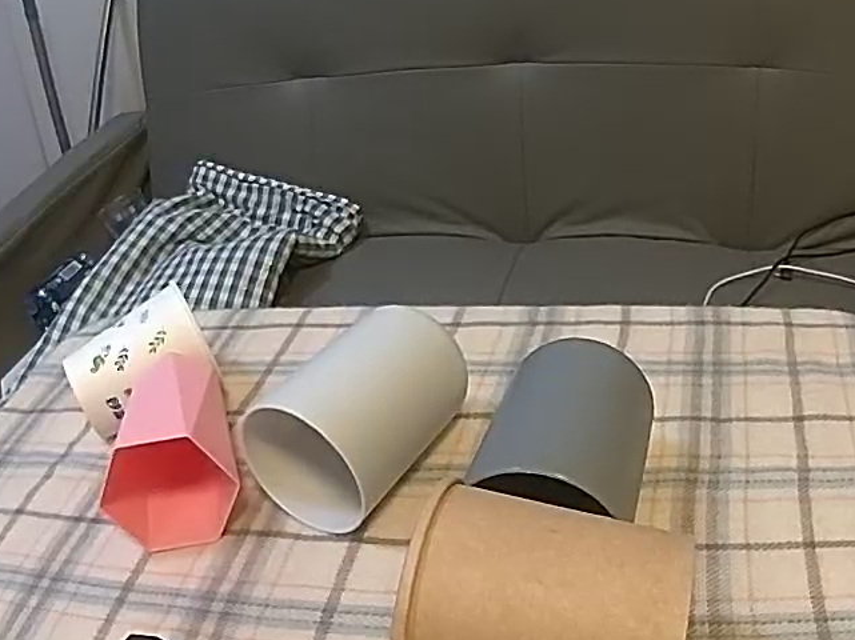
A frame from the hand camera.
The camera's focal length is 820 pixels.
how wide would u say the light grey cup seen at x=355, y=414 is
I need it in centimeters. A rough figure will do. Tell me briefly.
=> Best guess: 7cm.
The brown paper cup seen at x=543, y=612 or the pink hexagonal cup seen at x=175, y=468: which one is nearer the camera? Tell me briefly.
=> The nearer one is the brown paper cup.
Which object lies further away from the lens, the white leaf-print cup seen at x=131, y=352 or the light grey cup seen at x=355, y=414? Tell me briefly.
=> Probably the white leaf-print cup.
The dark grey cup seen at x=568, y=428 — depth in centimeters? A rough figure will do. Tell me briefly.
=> 32cm from the camera.
